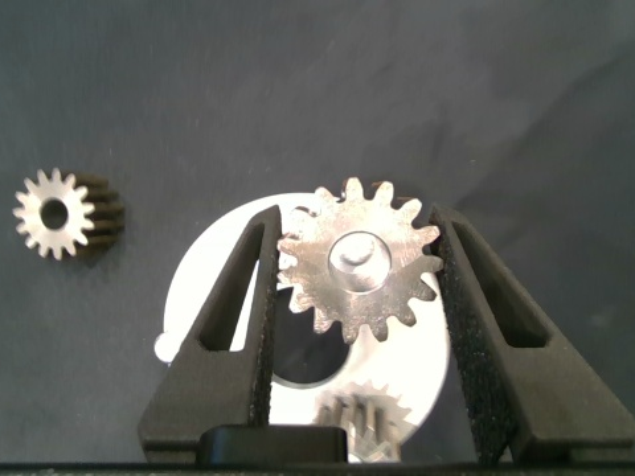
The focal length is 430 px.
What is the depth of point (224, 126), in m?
0.21
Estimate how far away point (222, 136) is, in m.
0.21
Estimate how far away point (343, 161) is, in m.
0.20
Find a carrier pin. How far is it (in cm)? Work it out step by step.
Position in the image: (356, 251)
Endpoints: (342, 236), (379, 286)
Span in pixels = sqrt((379 - 342)^2 + (286 - 236)^2) = 62 px
Physical span ≈ 1.6 cm
Depth = focal length * physical span / span in pixels = 430 * 1.6 / 62 = 11.1 cm
